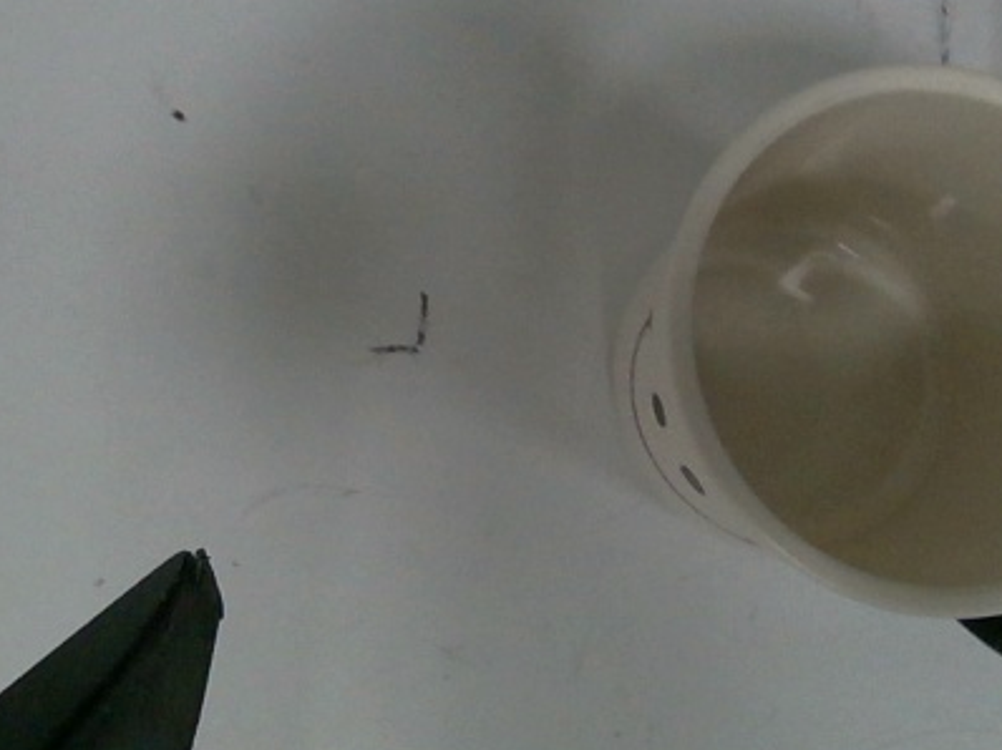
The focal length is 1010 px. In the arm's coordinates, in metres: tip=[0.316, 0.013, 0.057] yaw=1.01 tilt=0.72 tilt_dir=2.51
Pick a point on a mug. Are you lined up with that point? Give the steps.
Mug: at (917, 335)
Where the gripper would land, going straight down: (504, 552)
Error right in the image ~ 0.105 m
Error up in the image ~ 0.057 m
Image right, in the arm's axes = (cos(yaw), sin(yaw)) = (cos(1.01), sin(1.01)) = (0.532, 0.847)
Image up, in the arm's axes = (-sin(yaw), cos(yaw)) = (-0.847, 0.532)
Move = error right * image right + error up * image up = 0.105 * (0.532, 0.847) + 0.057 * (-0.847, 0.532) = (0.008, 0.119) m
Target = tip + move = (0.316, 0.013) + (0.008, 0.119) = (0.324, 0.132) m
Distance to move = sqrt(0.008**2 + 0.119**2) = 0.119 m
Lined up (within 0.02 m)? 0.119 >= 0.02, so no
